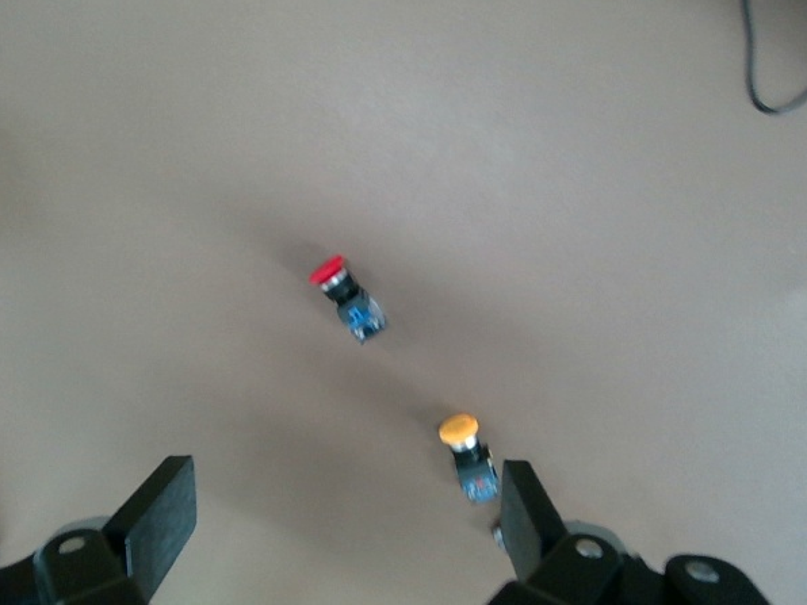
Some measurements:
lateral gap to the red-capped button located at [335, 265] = Left: 34 millimeters.
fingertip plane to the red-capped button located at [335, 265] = 316 millimeters.
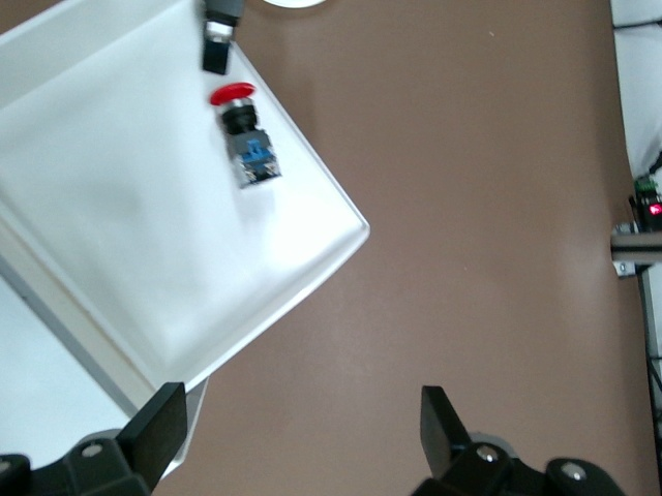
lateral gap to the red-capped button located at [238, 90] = Left: 63 millimeters.
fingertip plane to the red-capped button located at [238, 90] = 173 millimeters.
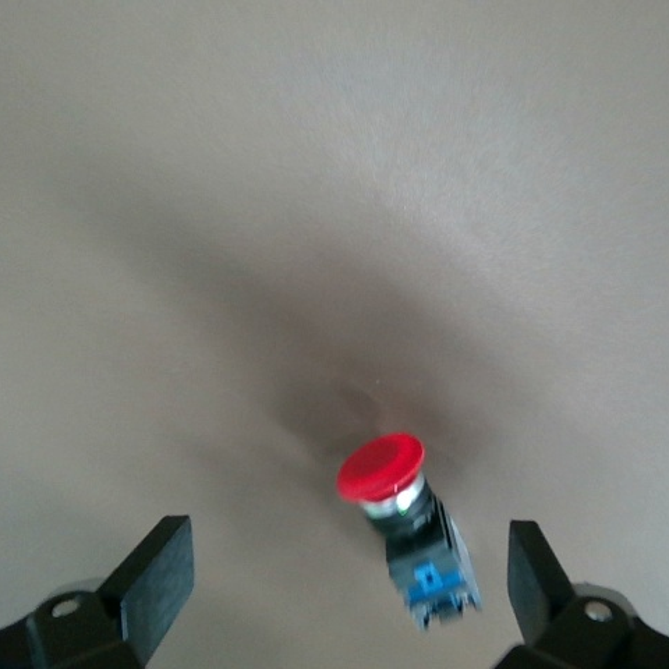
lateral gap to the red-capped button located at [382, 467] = Right: 8 millimeters.
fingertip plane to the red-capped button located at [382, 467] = 53 millimeters.
